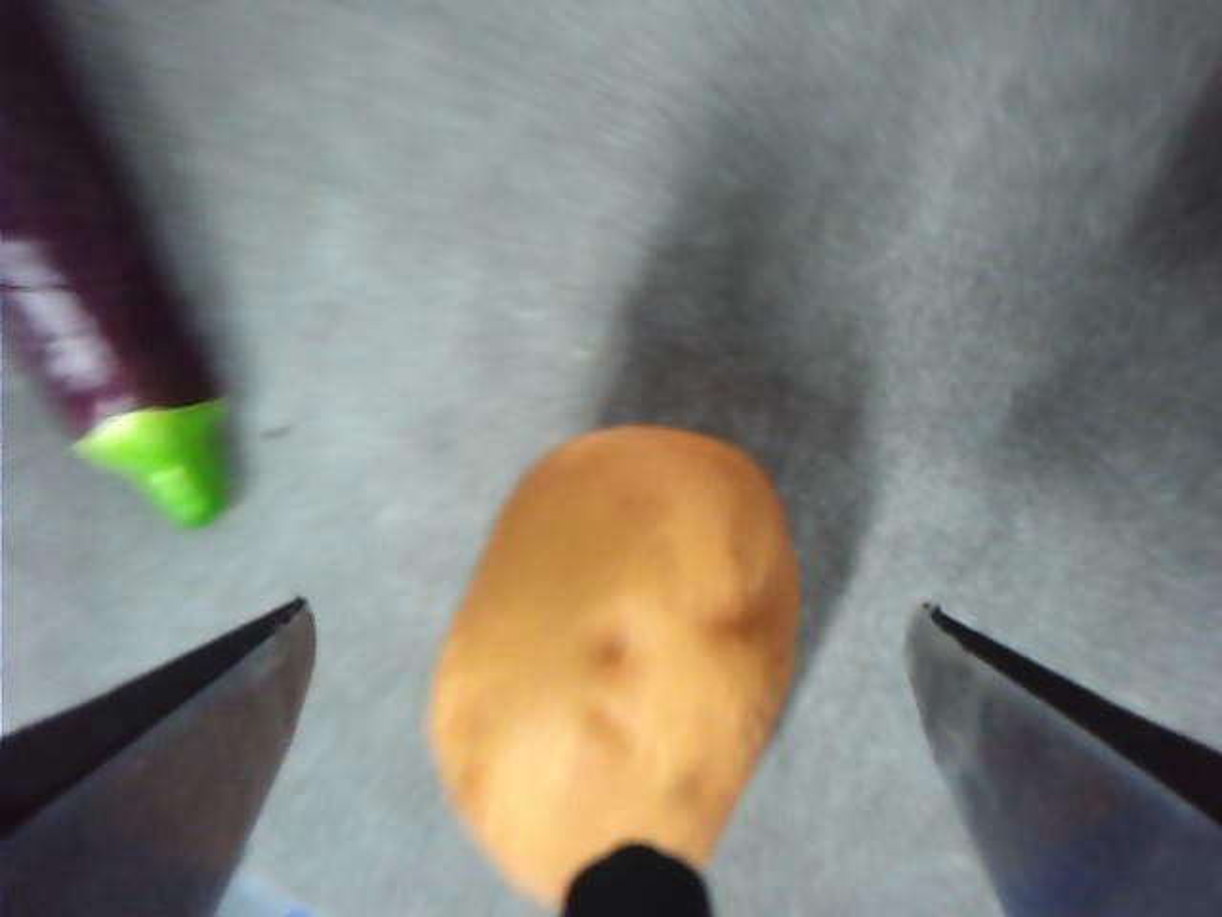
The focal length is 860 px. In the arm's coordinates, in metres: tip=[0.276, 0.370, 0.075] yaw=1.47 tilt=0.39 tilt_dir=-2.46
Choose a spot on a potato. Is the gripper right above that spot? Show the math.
Potato: at (617, 660)
Where the gripper would land: (628, 618)
Gap right in the picture: about -0.001 m
Gap up in the picture: about -0.007 m
Picture right, in the arm's axes = (cos(yaw), sin(yaw)) = (cos(1.47), sin(1.47)) = (0.101, 0.995)
Picture up, in the arm's axes = (-sin(yaw), cos(yaw)) = (-0.995, 0.101)
Move = gap right * picture right + gap up * picture up = -0.001 * (0.101, 0.995) + (-0.007) * (-0.995, 0.101) = (0.007, -0.002) m
Target = tip + move = (0.276, 0.370) + (0.007, -0.002) = (0.283, 0.368) m
Distance to move = sqrt(0.007^2 + (-0.002)^2) = 0.007 m
Lined up (within 0.02 m)? 0.007 < 0.02, so yes
